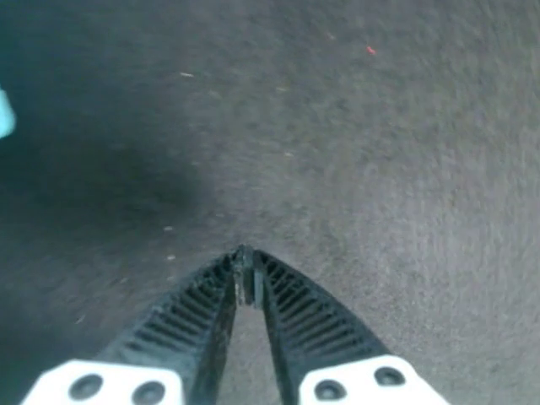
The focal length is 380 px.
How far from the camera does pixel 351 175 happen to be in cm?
16.1

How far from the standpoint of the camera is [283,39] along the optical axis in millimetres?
149

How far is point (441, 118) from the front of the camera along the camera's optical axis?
0.525 feet

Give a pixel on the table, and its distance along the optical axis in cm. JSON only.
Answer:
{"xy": [110, 186], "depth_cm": 15.4}

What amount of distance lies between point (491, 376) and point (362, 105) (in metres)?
0.15

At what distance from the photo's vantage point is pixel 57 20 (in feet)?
0.47

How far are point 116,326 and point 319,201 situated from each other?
4.04 inches

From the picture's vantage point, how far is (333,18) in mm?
149

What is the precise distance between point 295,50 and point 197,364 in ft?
0.39

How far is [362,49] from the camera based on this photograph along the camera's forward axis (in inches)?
5.99

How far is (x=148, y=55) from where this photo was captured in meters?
0.15

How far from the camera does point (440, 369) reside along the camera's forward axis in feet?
0.60

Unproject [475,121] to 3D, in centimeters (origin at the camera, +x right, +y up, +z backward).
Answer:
(8.3, 3.5, -16.2)

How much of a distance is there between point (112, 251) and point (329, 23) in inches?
5.02

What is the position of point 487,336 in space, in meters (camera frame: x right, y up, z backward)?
(0.099, -0.063, -0.182)
